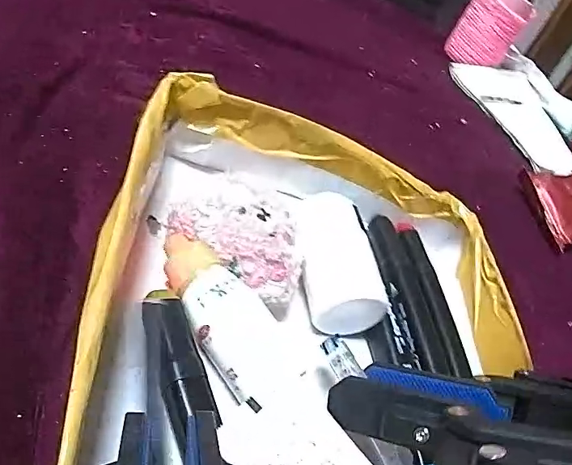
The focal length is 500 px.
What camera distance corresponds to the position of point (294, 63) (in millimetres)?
383

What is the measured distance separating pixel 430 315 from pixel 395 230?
5.2 cm

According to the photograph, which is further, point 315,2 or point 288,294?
point 315,2

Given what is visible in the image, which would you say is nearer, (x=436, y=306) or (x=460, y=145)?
(x=436, y=306)

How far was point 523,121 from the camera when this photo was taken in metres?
0.584

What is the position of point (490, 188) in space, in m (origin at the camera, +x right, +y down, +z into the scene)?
(0.181, -0.042, 0.410)

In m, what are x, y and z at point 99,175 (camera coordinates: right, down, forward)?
(-0.080, -0.026, 0.205)

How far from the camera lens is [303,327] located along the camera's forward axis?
202 millimetres

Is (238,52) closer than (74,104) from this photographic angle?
No

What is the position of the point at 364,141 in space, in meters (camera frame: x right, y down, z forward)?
(0.057, -0.064, 0.347)

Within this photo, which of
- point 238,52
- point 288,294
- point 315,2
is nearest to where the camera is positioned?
point 288,294

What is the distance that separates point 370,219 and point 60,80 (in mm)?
181

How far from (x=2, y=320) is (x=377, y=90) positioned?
1.202 feet

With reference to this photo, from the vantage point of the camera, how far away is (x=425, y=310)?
23.2 cm

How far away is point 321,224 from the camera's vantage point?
21.5 cm

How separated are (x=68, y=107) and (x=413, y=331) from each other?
198 millimetres

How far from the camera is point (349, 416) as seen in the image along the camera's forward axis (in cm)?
15.4

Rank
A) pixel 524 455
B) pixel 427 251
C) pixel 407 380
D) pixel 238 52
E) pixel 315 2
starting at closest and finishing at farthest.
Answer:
pixel 524 455, pixel 407 380, pixel 427 251, pixel 238 52, pixel 315 2

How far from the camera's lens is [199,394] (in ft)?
0.471

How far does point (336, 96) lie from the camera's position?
0.377 m

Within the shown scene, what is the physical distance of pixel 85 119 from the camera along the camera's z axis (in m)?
0.227

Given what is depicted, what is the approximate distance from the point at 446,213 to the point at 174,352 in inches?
7.01

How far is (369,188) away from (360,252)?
56mm
